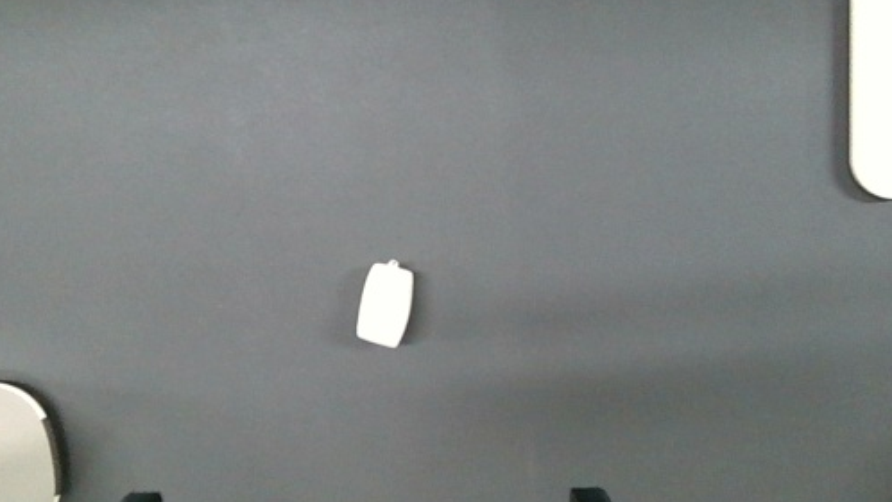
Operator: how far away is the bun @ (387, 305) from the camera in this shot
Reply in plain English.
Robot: Seen from the camera, the bun @ (387, 305) lies at a depth of 0.559 meters.
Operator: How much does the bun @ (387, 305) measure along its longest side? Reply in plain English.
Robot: A ruler laid along the bun @ (387, 305) would read about 0.070 meters.
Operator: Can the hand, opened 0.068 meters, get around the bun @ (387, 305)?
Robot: yes
